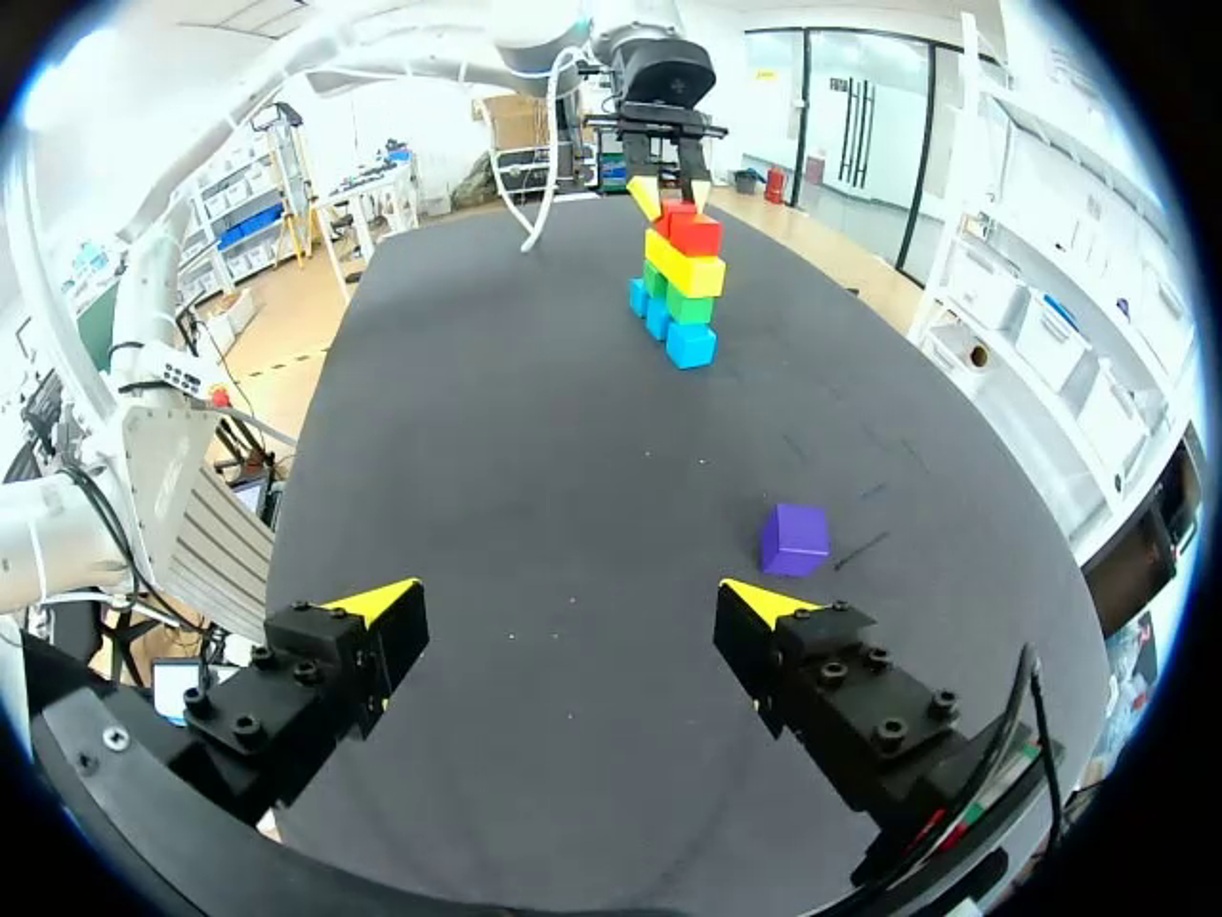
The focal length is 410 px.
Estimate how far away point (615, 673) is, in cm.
17.4
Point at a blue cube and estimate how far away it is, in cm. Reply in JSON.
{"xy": [690, 342], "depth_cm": 31.4}
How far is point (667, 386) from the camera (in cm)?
31.4
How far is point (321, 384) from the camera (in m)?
0.35
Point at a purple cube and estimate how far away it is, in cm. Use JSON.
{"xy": [795, 543], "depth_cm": 18.3}
